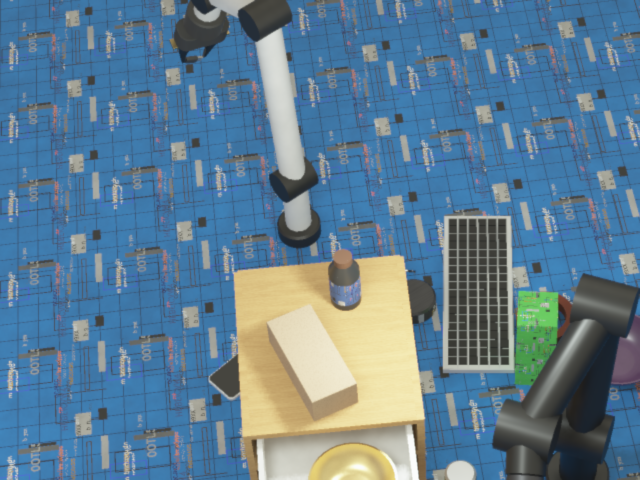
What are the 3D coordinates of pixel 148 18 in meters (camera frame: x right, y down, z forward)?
(-0.373, -0.481, 3.861)

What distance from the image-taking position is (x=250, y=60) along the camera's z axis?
3765mm

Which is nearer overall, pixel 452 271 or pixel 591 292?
pixel 591 292

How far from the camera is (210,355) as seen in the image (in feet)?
10.848

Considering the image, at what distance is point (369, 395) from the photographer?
278.4 centimetres

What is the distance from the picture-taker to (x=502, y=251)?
339.2 cm

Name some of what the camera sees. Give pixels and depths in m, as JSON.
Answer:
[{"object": "bottle", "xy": [344, 281], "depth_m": 2.824}, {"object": "box", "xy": [535, 333], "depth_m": 3.092}]

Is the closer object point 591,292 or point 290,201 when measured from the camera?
point 591,292

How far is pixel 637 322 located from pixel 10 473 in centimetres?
116.7

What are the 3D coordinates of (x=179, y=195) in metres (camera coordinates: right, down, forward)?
(-0.281, -0.089, 3.549)

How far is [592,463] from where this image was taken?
299.5cm

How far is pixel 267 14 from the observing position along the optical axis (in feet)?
9.864

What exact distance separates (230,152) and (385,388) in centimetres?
96.0

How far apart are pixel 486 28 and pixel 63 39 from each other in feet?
2.985

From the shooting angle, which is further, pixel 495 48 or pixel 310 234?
pixel 495 48

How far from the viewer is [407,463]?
2806mm

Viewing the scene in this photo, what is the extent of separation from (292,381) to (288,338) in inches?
2.73

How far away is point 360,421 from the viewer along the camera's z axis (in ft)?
9.041
